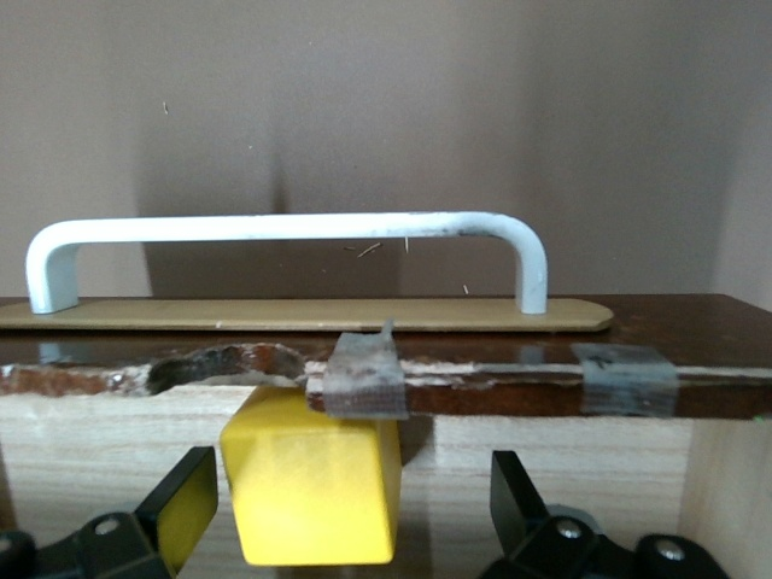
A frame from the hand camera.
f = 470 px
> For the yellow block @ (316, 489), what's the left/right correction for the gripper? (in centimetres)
1.1 centimetres to the left
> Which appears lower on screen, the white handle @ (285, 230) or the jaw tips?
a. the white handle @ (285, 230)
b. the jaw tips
b
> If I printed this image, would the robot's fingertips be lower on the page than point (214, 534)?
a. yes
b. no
b
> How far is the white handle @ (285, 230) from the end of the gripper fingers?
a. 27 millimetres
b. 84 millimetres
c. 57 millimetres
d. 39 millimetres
b
